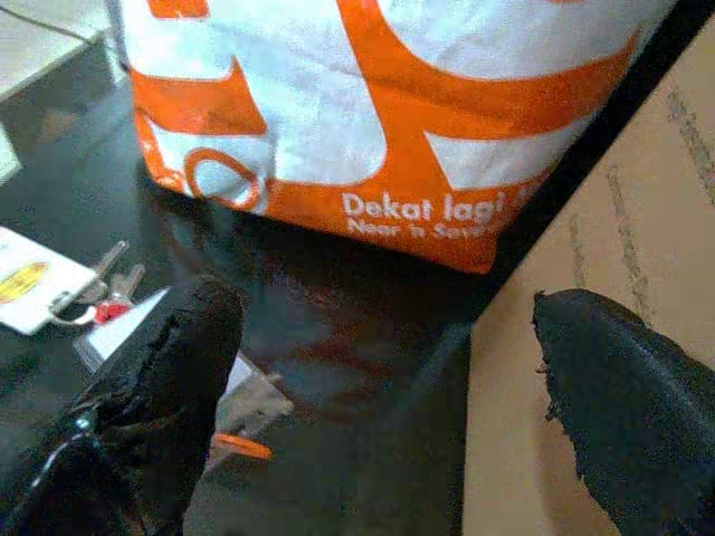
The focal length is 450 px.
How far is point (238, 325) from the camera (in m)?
0.097
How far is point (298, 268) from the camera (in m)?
0.326
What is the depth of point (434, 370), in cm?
29.1
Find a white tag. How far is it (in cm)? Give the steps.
Pixel: (36, 274)
Edge pixels: (11, 327), (49, 249)
Apparent size = √((49 − 11)² + (327 − 249)²) = 87 px
True size ≈ 5.4 cm
Distance from the camera = focal length × true size / apparent size = 450 × 5.4 / 87 = 27.9 cm
